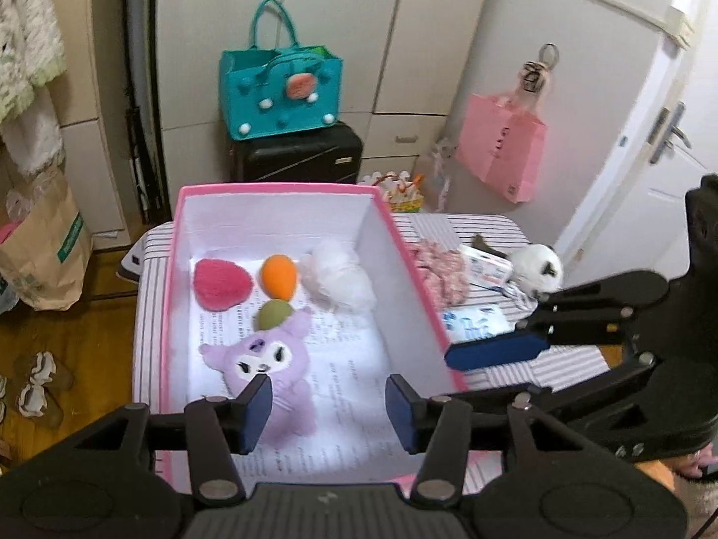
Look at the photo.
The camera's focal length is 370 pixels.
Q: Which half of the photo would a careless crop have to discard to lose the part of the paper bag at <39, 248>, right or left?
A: Left
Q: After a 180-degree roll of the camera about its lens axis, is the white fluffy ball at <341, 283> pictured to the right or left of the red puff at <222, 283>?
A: Left
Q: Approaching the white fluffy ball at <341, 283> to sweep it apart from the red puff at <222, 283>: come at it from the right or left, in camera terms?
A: Left
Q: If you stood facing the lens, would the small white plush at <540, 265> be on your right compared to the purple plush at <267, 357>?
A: No
